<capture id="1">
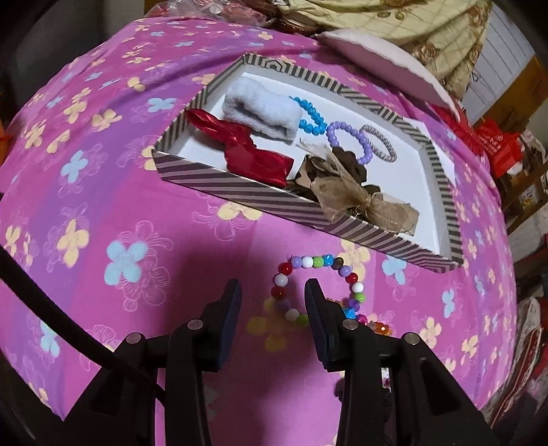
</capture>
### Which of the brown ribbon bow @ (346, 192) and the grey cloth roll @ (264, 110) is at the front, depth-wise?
brown ribbon bow

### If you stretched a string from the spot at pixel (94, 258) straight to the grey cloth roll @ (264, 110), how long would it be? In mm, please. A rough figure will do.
196

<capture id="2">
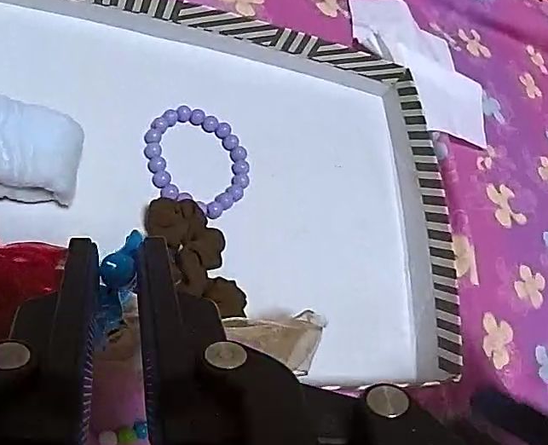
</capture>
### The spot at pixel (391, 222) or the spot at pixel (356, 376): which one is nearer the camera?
spot at pixel (356, 376)

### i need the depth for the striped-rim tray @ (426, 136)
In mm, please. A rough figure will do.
361

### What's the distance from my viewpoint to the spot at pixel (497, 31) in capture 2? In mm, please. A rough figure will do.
563

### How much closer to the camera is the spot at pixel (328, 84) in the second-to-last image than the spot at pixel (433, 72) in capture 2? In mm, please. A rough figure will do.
175

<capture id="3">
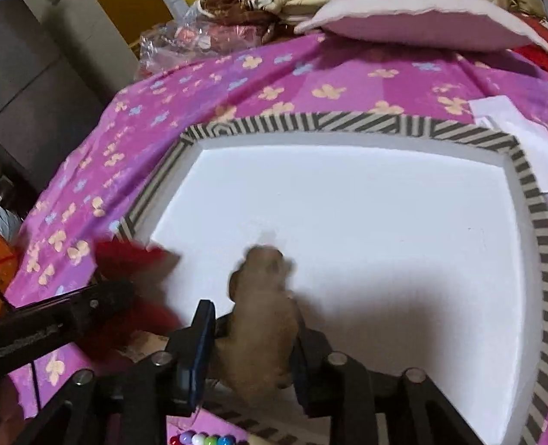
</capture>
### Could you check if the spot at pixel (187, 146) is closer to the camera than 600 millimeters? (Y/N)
Y

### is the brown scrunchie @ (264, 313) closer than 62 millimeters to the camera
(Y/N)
N

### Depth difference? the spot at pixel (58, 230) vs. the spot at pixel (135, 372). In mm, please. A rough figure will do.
237

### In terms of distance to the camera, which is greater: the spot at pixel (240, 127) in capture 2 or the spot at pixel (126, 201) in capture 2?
spot at pixel (240, 127) in capture 2

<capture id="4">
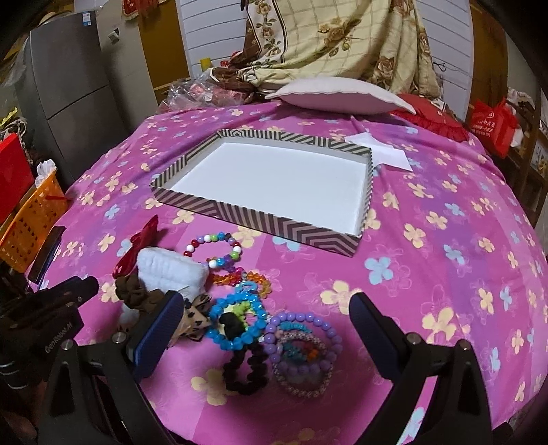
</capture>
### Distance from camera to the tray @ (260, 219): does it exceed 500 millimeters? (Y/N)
N

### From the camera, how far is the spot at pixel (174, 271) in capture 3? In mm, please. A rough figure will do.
207

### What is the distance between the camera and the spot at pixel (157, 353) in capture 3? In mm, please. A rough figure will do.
72

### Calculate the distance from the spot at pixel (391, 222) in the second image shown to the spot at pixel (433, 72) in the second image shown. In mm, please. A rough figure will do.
148

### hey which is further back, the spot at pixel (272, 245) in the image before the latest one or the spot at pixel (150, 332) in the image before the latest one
spot at pixel (272, 245) in the image before the latest one

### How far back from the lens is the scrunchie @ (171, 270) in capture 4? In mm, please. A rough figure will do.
193

